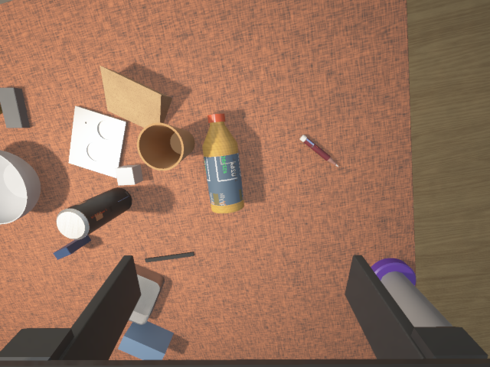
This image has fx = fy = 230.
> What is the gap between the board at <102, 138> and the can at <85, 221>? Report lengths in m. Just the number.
0.021
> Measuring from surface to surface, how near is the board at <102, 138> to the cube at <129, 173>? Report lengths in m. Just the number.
0.008
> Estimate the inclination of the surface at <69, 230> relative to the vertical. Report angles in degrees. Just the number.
90
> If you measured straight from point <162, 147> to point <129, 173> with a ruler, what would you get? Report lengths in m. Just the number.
0.086
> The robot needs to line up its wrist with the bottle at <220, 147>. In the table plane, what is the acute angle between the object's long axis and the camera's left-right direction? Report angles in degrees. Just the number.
84
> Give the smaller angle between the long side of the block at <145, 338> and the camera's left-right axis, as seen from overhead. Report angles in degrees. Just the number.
26
